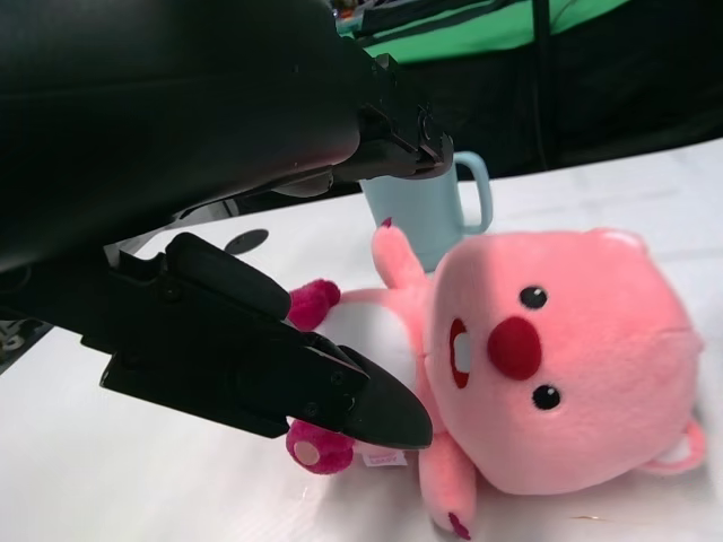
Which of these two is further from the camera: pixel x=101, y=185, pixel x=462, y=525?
pixel x=462, y=525
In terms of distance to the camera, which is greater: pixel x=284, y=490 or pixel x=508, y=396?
pixel x=284, y=490
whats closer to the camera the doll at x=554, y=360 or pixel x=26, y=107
pixel x=26, y=107
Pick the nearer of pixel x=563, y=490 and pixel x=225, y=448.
pixel x=563, y=490
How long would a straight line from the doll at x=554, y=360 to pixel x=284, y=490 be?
0.168 metres
